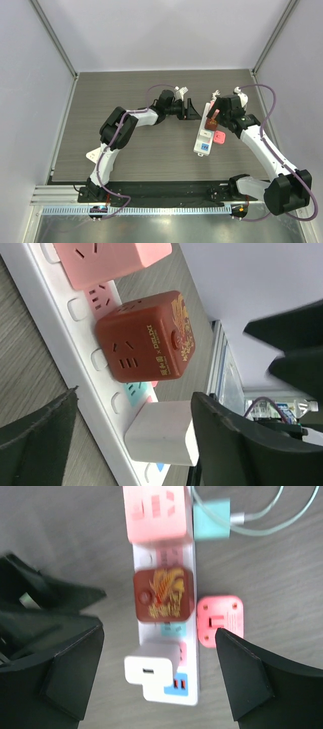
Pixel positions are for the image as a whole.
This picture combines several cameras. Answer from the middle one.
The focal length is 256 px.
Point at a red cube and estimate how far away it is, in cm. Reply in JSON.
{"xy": [144, 338], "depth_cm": 18.0}
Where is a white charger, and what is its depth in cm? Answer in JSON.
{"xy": [161, 433], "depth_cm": 20.2}
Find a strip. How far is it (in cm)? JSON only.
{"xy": [30, 289], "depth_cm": 17.4}
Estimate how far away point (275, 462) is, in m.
0.058
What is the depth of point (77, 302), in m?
0.186
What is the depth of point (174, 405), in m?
0.231
